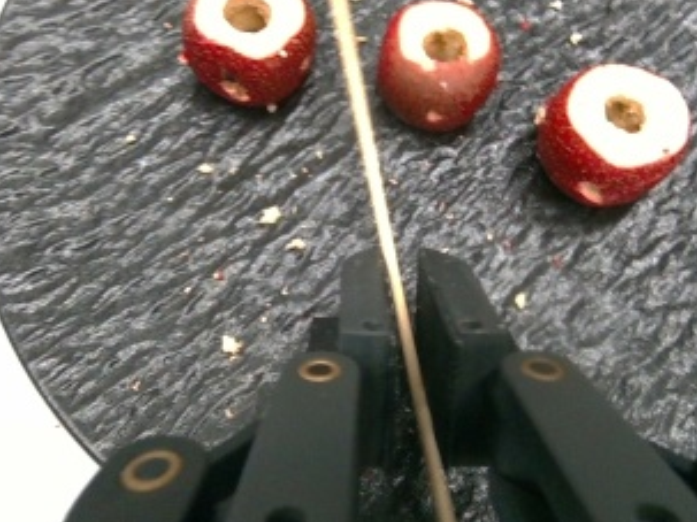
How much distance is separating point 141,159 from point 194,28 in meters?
0.032

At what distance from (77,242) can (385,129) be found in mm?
77

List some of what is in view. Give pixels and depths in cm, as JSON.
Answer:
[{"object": "wooden skewer", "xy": [373, 194], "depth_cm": 12.2}, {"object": "black slate plate", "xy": [90, 272], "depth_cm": 10.8}]

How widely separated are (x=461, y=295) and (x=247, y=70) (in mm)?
70

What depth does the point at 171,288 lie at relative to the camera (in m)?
0.111

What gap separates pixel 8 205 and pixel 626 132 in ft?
0.448

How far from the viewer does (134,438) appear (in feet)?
0.316

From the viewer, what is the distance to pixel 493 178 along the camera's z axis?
0.408 feet

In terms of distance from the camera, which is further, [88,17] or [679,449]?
[88,17]

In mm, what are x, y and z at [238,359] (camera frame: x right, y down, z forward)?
(-24, 21, 107)

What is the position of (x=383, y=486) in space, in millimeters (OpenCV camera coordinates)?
(6, 40, 89)

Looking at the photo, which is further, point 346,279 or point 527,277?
point 527,277

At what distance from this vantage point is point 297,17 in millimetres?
113

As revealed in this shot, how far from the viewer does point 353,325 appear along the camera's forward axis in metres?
0.075

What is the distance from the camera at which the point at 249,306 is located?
4.40 inches

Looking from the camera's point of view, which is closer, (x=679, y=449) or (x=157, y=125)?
(x=679, y=449)

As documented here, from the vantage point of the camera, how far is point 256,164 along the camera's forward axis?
12.3cm

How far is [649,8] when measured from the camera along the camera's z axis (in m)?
0.132
